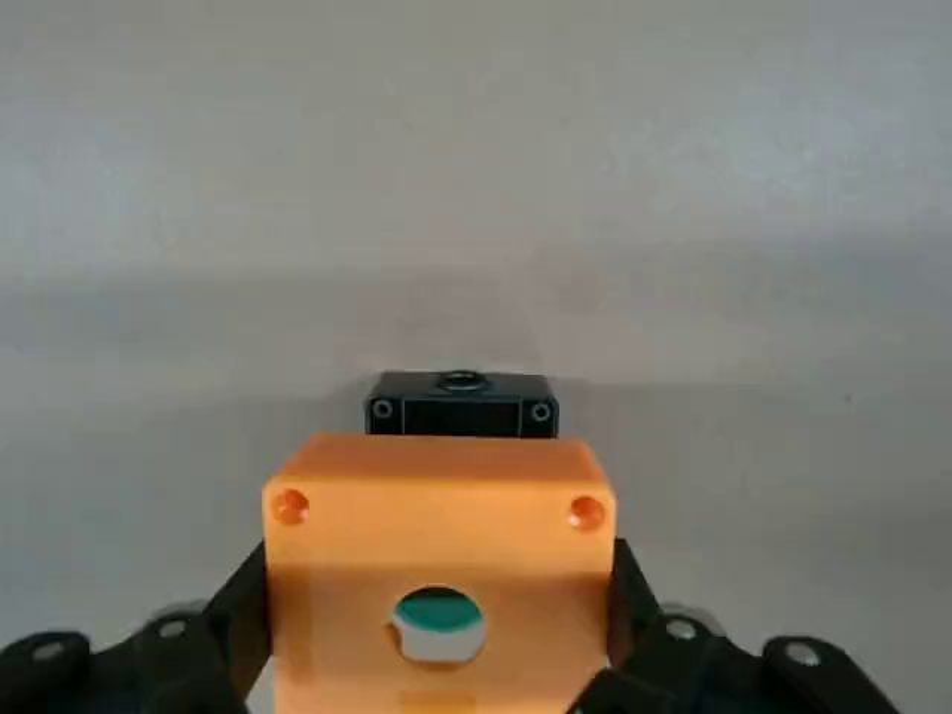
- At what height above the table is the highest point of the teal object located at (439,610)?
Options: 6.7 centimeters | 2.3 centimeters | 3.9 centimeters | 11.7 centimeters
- 11.7 centimeters
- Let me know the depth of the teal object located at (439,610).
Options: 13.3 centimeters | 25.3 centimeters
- 13.3 centimeters
